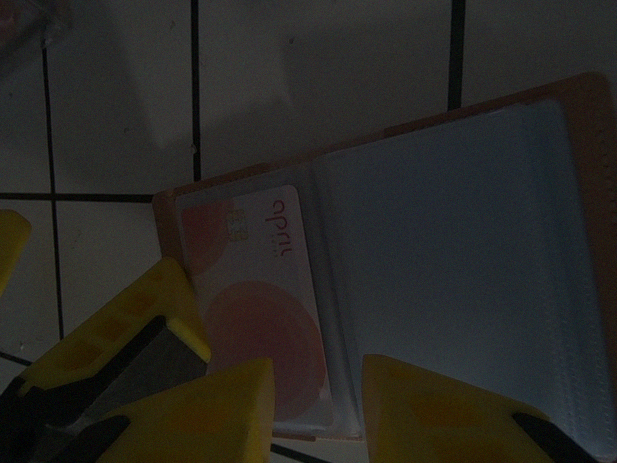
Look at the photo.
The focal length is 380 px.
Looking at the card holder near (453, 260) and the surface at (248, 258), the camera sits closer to the card holder near (453, 260).
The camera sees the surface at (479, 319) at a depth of 10.9 cm.
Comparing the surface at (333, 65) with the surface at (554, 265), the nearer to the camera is the surface at (554, 265).
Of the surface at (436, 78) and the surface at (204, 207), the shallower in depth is the surface at (436, 78).
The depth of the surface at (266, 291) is 13.9 cm.
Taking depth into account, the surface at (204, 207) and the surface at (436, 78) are 9.4 cm apart.
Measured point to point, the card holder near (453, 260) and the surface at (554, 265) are 2.6 cm apart.
